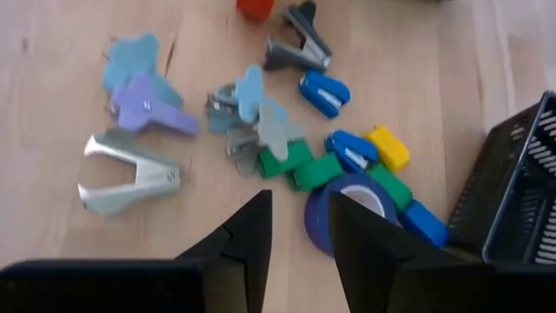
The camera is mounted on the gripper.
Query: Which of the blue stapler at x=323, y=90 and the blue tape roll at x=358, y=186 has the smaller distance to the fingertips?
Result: The blue tape roll.
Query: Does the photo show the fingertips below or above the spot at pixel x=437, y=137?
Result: Below.
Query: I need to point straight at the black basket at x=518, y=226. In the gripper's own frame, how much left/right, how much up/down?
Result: Right by 210 mm, down by 94 mm.
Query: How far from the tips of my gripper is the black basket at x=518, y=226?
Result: 260 mm.
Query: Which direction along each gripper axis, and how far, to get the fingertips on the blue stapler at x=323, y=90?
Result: Right by 25 mm, up by 27 mm, forward by 123 mm.
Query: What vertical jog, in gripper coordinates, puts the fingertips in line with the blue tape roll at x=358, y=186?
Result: Down by 33 mm.
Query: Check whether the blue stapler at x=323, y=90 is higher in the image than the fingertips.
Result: Yes.
